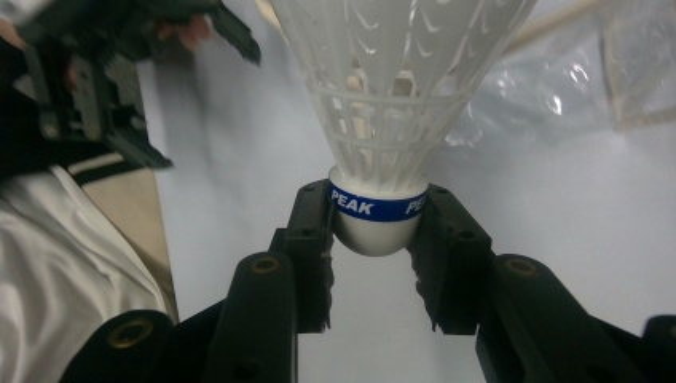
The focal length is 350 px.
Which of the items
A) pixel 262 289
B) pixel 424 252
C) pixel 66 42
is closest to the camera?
pixel 262 289

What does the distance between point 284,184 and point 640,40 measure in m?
0.349

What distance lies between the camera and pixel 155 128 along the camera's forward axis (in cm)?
31.5

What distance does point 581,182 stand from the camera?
1.046 ft

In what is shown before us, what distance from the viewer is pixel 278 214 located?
31.4 centimetres

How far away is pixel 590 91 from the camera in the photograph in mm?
317

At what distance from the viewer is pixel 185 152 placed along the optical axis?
31.5 cm

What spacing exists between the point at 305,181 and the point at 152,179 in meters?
0.174

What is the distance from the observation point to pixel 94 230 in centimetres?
35.7

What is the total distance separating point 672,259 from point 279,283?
1.352ft

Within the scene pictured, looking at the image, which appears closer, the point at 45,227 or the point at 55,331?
the point at 55,331

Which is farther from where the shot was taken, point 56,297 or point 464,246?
point 56,297

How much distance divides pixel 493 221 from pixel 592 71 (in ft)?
0.543

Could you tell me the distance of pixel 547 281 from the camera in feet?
0.212

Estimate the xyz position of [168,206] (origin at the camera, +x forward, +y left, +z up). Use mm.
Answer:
(315, 154, -14)

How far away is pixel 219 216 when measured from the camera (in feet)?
1.032

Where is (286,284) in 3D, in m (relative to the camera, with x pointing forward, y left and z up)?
(0.064, 0.009, -0.017)
